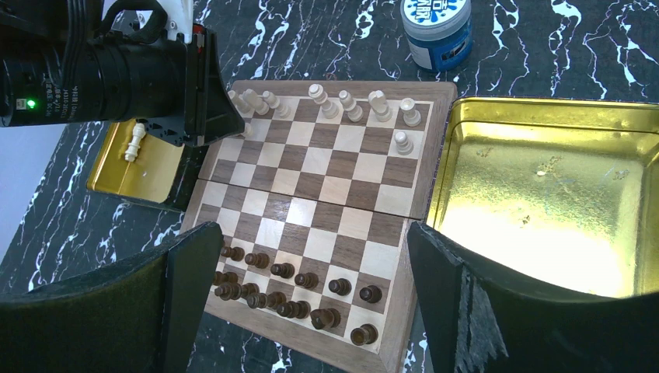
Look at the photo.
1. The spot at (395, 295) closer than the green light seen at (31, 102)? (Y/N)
N.
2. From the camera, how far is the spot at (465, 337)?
About 9 centimeters from the camera.
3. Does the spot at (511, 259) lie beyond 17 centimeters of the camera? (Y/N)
Y.
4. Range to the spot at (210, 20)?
Maybe 56 centimeters.
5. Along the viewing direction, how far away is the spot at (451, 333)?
It's about 10 centimeters away.
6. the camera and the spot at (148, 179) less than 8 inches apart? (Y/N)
N.
